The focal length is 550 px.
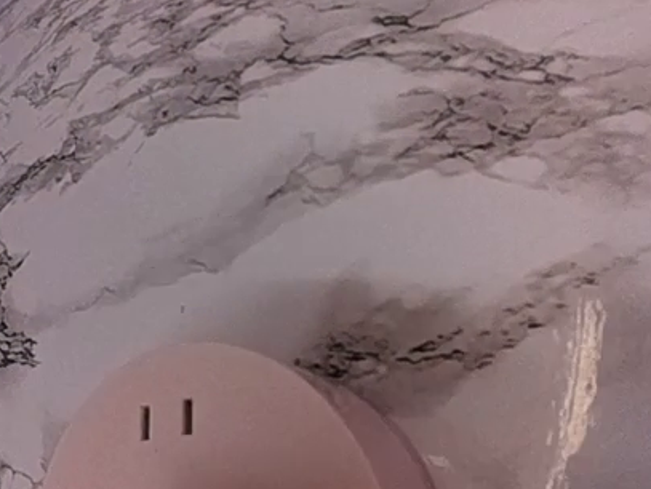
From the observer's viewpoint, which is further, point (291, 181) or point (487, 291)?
point (291, 181)

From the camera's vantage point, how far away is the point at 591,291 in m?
0.11

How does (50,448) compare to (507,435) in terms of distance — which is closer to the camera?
(507,435)

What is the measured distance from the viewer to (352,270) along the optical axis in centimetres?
13.8

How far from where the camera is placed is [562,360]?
0.10 metres

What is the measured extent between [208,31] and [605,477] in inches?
8.39

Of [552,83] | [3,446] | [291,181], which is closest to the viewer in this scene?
[552,83]

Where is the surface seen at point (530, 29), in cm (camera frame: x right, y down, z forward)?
(5.8, -6.1, 14.2)

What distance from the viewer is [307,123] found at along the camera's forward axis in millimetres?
167

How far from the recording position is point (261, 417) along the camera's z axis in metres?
0.10

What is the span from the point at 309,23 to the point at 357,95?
0.05 m

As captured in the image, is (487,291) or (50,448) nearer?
(487,291)

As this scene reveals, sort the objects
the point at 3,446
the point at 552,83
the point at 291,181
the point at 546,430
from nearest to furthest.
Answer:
the point at 546,430 < the point at 552,83 < the point at 291,181 < the point at 3,446

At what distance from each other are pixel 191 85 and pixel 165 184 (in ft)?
0.15

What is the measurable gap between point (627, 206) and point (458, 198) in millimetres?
41

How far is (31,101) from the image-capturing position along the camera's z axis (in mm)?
294

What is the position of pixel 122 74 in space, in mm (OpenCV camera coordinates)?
(-95, -83, 243)

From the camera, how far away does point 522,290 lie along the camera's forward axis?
0.379ft

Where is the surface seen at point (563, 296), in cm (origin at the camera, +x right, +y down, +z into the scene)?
(5.1, 1.0, 11.1)

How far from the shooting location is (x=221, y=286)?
0.16 meters

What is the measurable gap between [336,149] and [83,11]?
253 millimetres

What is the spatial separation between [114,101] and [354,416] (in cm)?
19.7

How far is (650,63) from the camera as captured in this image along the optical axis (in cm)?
12.0
